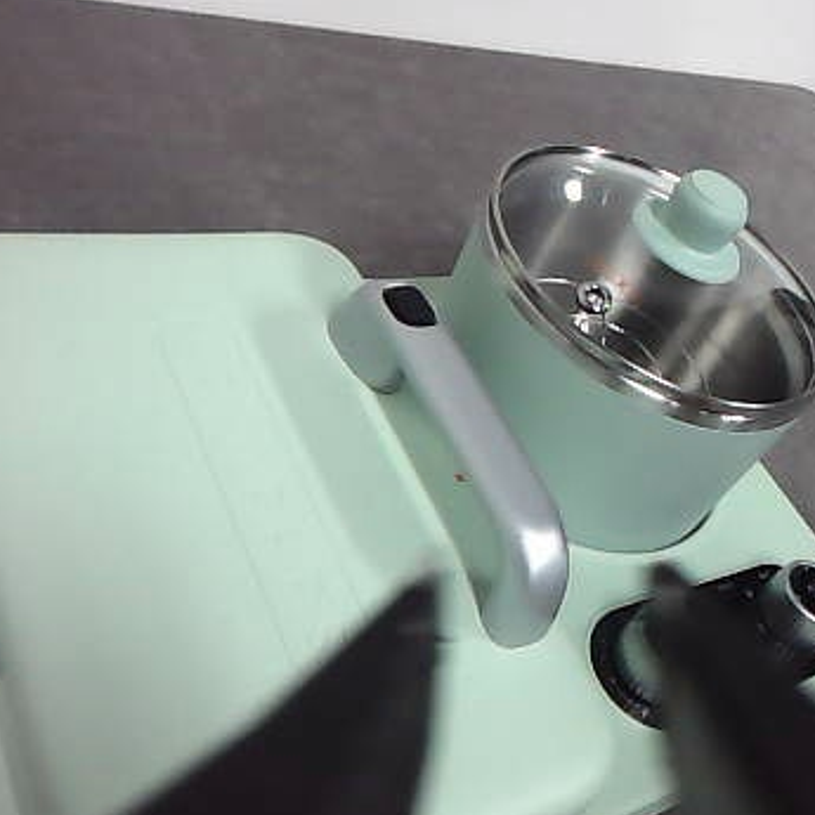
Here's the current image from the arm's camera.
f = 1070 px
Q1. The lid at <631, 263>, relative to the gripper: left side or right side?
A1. Right.

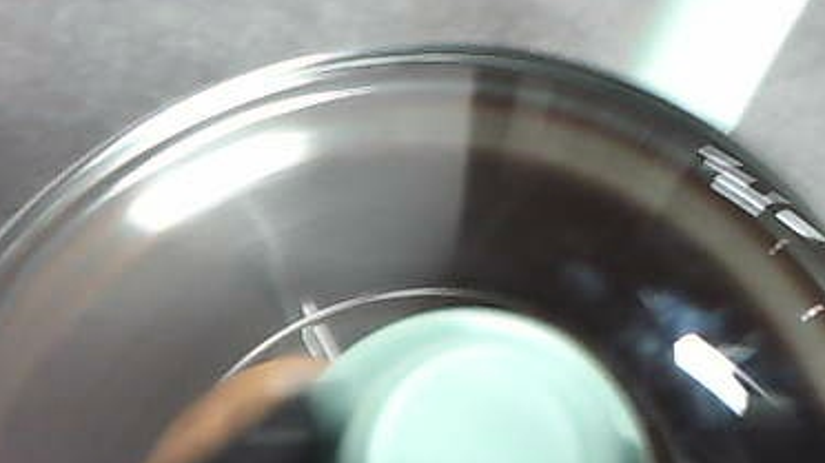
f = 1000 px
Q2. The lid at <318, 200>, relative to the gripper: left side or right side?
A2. Left.

